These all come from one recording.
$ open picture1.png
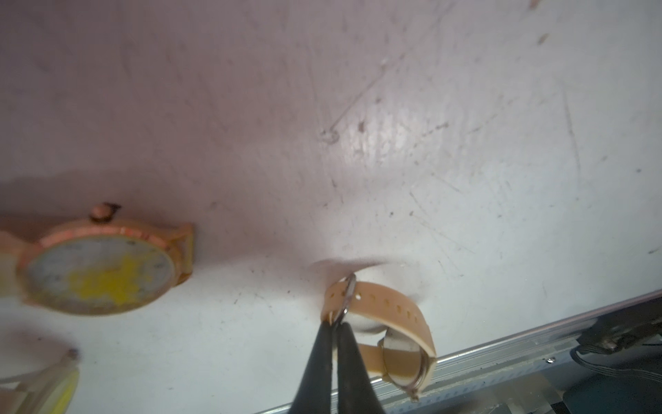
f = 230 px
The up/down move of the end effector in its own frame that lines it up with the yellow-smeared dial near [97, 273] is 4.7cm up.
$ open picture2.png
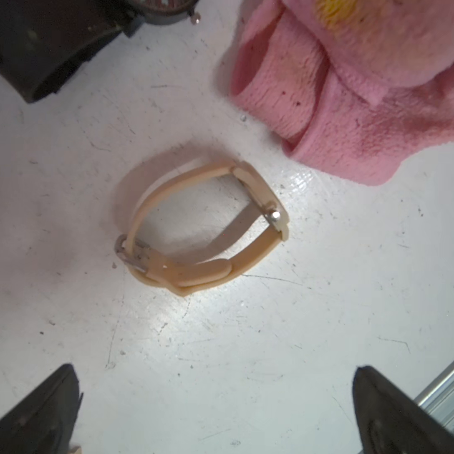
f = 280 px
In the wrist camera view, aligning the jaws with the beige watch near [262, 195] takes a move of 1.8cm right and 5.0cm up.
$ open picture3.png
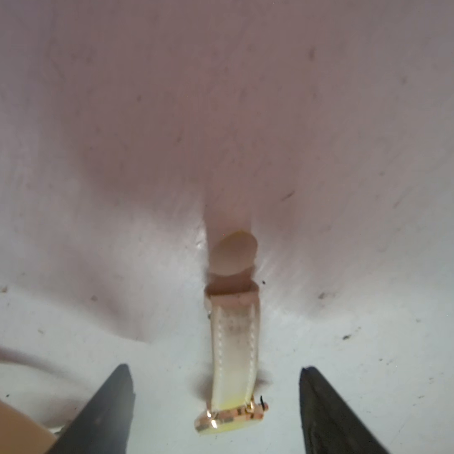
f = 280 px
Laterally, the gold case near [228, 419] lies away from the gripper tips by 0.7cm right.
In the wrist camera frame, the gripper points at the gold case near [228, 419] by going down.
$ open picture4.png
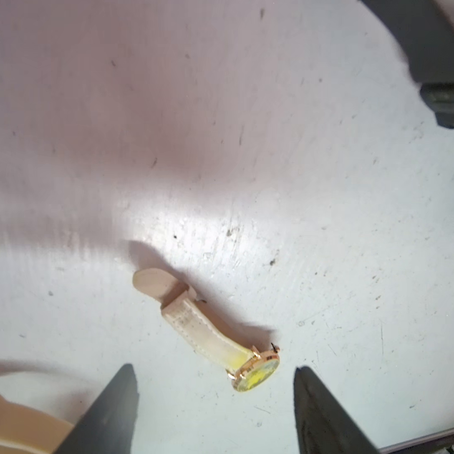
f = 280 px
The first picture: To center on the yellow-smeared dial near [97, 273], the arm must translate left.
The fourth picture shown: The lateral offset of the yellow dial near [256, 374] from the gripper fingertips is 2.5cm right.
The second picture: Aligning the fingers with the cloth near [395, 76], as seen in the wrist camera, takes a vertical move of 8.7cm up.
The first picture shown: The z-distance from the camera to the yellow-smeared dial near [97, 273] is 5.8cm.
